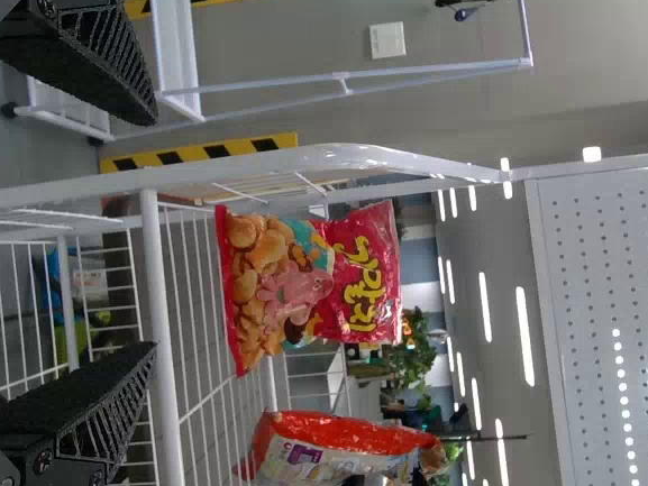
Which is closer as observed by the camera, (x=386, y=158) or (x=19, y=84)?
(x=386, y=158)

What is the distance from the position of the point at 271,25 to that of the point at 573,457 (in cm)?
160.8

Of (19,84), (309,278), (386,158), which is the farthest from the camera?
(19,84)

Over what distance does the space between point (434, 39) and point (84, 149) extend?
132.1 centimetres

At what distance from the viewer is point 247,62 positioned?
1.632 metres

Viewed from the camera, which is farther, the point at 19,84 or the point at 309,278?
the point at 19,84

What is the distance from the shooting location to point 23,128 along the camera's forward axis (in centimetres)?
135.8

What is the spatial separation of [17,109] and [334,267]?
130.5 centimetres

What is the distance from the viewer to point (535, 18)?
1.467 meters

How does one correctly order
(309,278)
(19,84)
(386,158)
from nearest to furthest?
(386,158) < (309,278) < (19,84)

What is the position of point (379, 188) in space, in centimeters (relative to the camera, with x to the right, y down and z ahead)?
(6.8, -6.9, 54.6)

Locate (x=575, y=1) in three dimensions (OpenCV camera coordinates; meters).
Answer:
(0.854, -0.820, 1.447)

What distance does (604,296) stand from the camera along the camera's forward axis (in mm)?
513

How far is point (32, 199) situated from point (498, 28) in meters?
1.586

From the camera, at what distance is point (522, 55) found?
1.470m

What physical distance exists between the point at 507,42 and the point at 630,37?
0.394m

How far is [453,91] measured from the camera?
4.949ft

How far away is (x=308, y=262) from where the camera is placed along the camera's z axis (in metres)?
0.458

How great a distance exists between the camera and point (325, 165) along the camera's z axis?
0.305 meters

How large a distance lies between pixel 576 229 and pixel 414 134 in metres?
1.081

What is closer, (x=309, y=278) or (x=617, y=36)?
(x=309, y=278)

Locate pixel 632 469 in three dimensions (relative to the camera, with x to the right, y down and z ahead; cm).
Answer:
(36.1, 26.5, 51.0)

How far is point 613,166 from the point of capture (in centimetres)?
51.0
